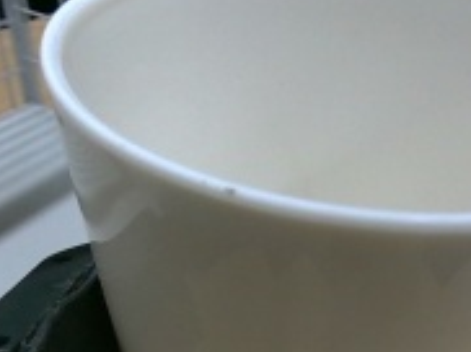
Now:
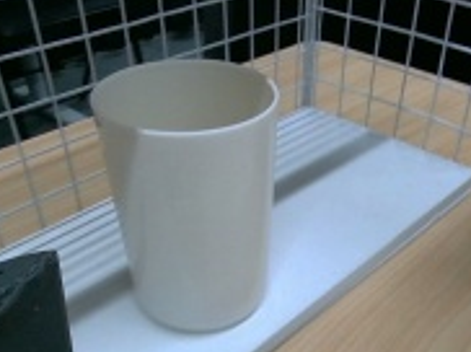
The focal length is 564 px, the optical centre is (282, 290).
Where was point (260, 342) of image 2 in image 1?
out of view
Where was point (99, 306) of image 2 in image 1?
out of view
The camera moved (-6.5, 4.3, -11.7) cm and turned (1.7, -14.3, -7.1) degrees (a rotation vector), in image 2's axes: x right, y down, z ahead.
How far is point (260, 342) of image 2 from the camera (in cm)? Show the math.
In image 1: out of view, so can't triangulate
Depth ≈ 25.8 cm
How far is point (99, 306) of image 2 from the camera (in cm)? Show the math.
In image 1: out of view, so can't triangulate
Depth ≈ 27.4 cm
